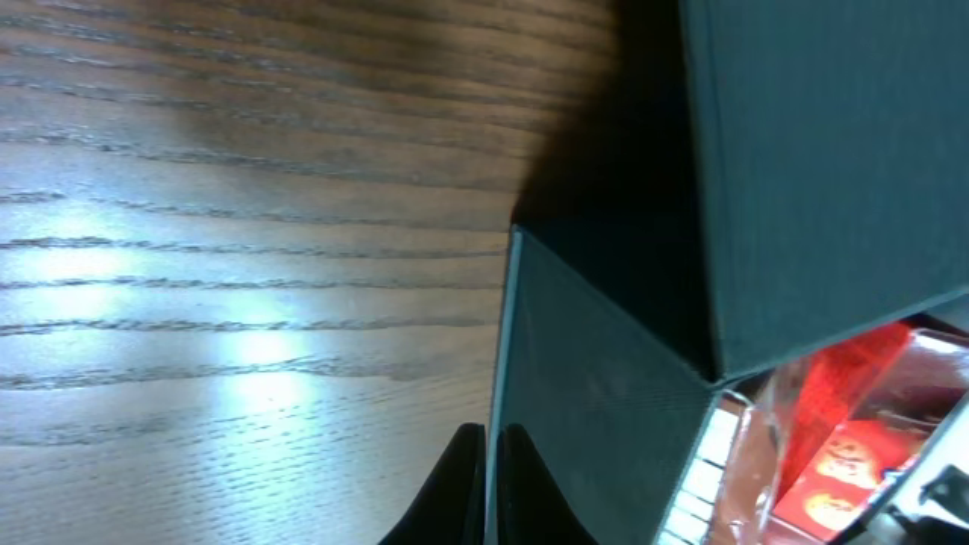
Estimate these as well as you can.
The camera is 12 centimeters above the table.
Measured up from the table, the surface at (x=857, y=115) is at 6 centimeters.
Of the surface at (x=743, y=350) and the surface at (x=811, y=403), the surface at (x=743, y=350) is higher.
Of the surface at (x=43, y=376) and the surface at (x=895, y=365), the surface at (x=895, y=365) is higher.
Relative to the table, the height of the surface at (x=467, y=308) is 0 centimeters.
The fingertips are 7 centimeters off the table.
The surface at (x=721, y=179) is 7 centimeters above the table.
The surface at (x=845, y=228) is 7 centimeters above the table.
